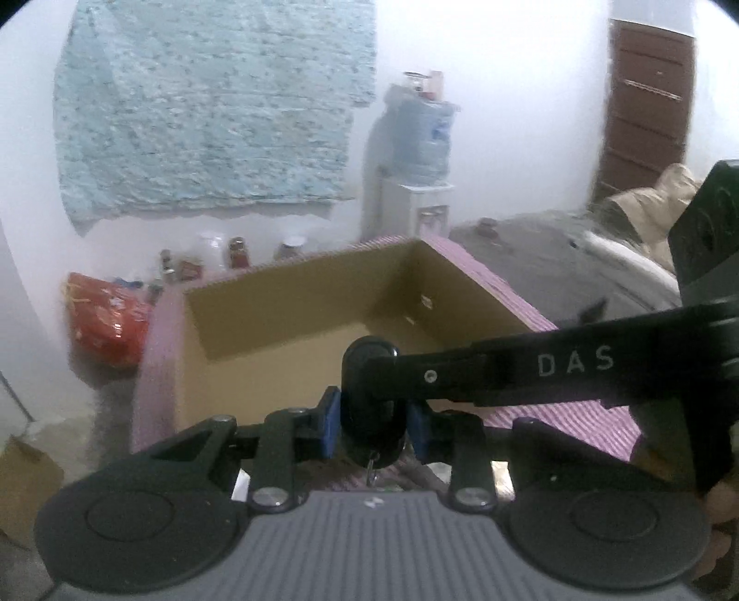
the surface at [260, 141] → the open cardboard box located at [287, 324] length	115.4 centimeters
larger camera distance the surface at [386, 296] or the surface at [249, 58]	the surface at [249, 58]
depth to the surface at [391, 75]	131.8 centimeters
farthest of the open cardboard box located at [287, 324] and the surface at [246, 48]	the surface at [246, 48]
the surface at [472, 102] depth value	156.4 centimeters
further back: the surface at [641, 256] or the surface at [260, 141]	the surface at [260, 141]
